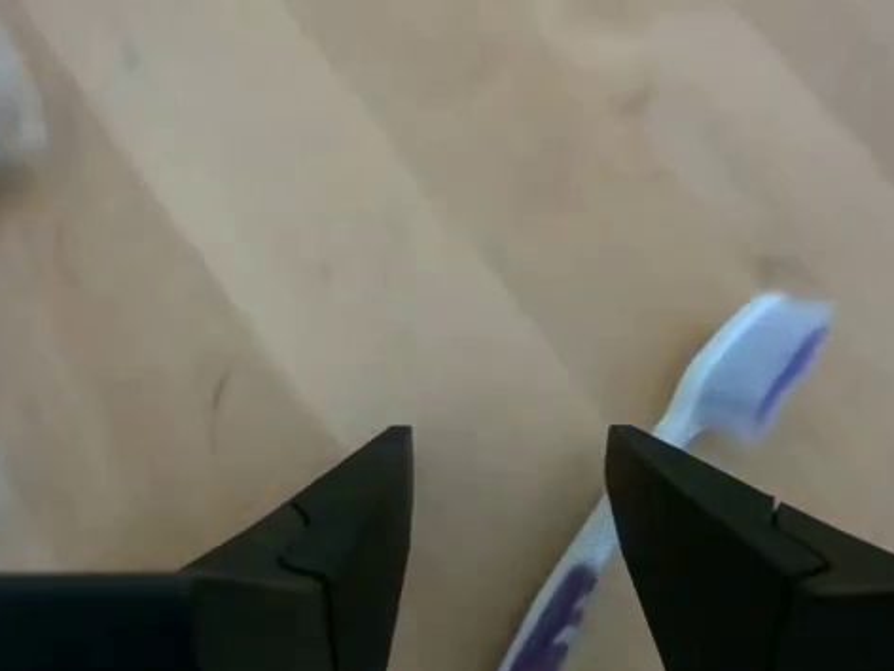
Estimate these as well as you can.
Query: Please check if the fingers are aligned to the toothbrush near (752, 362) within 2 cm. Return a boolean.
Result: False
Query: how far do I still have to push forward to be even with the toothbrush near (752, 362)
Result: 0.012 m
